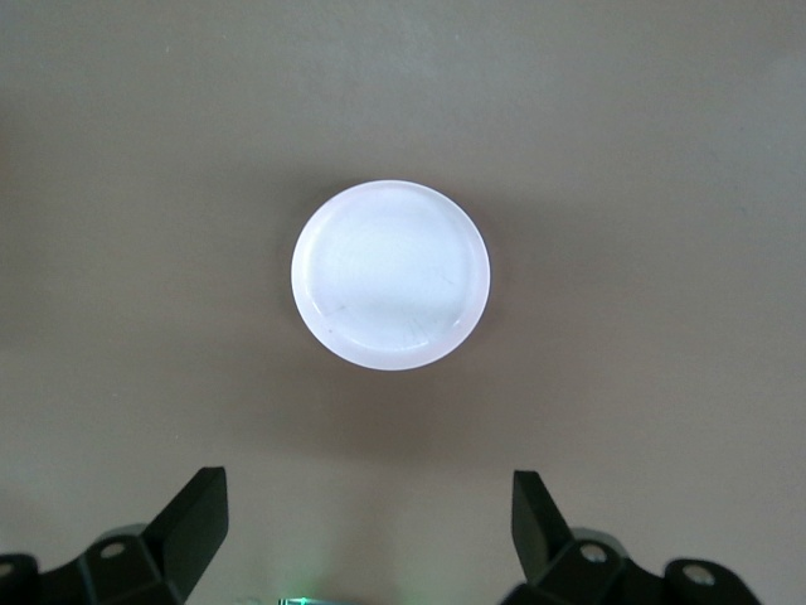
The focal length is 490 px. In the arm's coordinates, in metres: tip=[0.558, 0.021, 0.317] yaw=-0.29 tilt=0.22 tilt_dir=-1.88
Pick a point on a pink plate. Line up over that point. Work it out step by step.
Pink plate: at (391, 275)
Going straight down, the gripper lands at: (392, 258)
Gap right in the image ~ -0.001 m
Gap up in the image ~ -0.017 m
Image right, in the arm's axes = (cos(yaw), sin(yaw)) = (cos(-0.29), sin(-0.29)) = (0.958, -0.286)
Image up, in the arm's axes = (-sin(yaw), cos(yaw)) = (0.286, 0.958)
Move = gap right * image right + gap up * image up = -0.001 * (0.958, -0.286) + (-0.017) * (0.286, 0.958) = (-0.006, -0.016) m
Target = tip + move = (0.558, 0.021) + (-0.006, -0.016) = (0.552, 0.005) m
Distance to move = sqrt((-0.006)**2 + (-0.016)**2) = 0.017 m
Already lined up (within 0.02 m)? 0.017 < 0.02, so yes
